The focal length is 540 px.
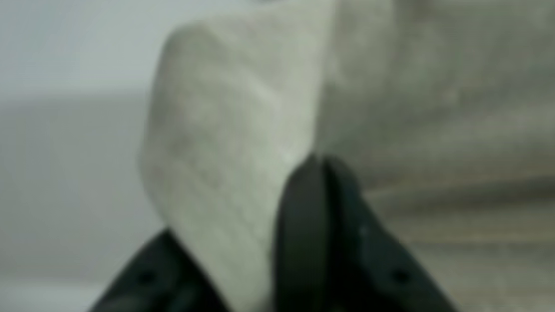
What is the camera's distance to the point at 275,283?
0.315ft

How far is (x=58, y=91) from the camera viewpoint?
295 mm

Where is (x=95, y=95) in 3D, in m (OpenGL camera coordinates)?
(-0.094, 0.031, -0.288)

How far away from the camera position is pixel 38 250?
0.959 feet

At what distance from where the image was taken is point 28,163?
0.972 ft

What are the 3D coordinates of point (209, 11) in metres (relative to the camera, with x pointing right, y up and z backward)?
(-0.033, 0.068, -0.272)

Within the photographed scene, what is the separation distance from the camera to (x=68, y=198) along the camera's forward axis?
0.948ft

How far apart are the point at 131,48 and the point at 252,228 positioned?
0.679 ft

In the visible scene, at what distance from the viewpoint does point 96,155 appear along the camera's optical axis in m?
0.286

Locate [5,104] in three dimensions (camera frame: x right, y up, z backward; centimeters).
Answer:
(-14.8, 2.7, -30.2)

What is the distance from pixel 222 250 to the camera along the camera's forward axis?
0.318 ft

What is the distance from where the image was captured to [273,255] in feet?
0.324

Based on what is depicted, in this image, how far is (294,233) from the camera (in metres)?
0.097
